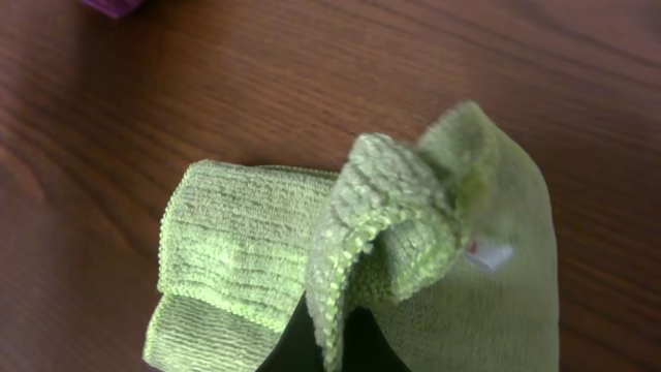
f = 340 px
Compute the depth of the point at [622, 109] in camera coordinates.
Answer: 17.7 cm
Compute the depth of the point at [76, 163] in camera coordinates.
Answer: 21.3 cm
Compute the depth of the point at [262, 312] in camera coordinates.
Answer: 14.8 cm
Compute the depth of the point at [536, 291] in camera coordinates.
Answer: 13.8 cm
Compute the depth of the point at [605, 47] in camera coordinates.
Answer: 19.1 cm
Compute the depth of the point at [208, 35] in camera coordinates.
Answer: 23.5 cm
